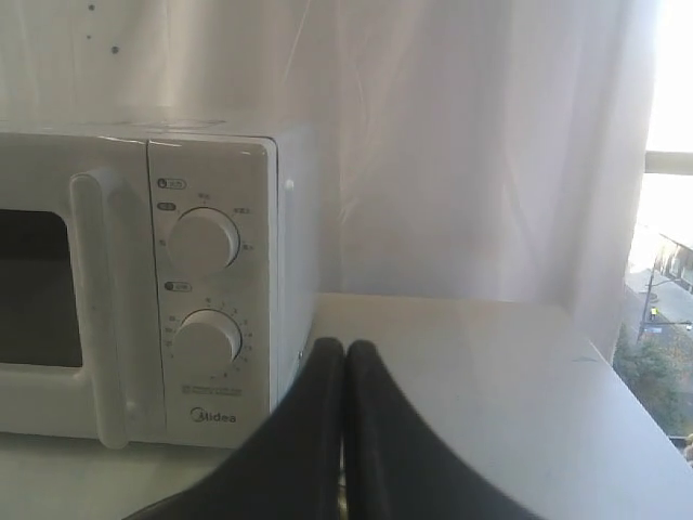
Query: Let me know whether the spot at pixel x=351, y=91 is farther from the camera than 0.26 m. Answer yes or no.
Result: Yes.
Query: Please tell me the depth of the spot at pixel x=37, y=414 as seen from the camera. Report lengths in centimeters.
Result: The spot at pixel x=37, y=414 sits about 38.9 cm away.
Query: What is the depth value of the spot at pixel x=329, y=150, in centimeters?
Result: Roughly 63.8 cm.
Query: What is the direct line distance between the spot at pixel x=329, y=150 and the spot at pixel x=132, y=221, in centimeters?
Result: Roughly 34.7 cm.
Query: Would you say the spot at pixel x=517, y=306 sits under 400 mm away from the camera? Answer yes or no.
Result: No.
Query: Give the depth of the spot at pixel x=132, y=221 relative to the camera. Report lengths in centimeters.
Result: Approximately 32.3 cm.
